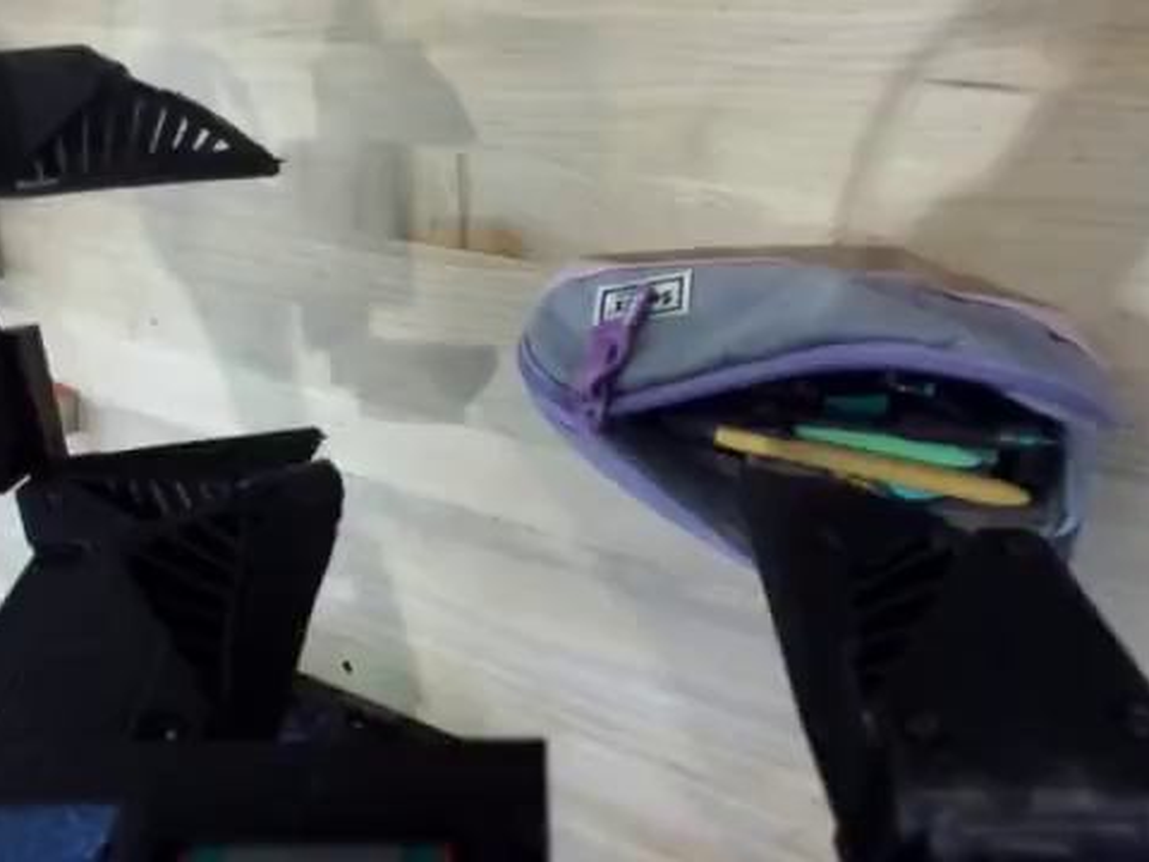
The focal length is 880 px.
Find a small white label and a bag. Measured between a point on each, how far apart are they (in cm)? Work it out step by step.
Small white label: at (669, 286), depth ≈ 33.5 cm
Bag: at (690, 348), depth ≈ 31.7 cm
Difference across the image ≈ 2.6 cm
Depth difference = 33.5 - 31.7 = 1.8 cm
Total distance = √(difference across the image² + depth difference²) = √(2.6² + 1.8²) = 3.2 cm
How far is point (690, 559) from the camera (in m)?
0.421
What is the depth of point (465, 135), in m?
0.412
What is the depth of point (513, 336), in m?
0.430
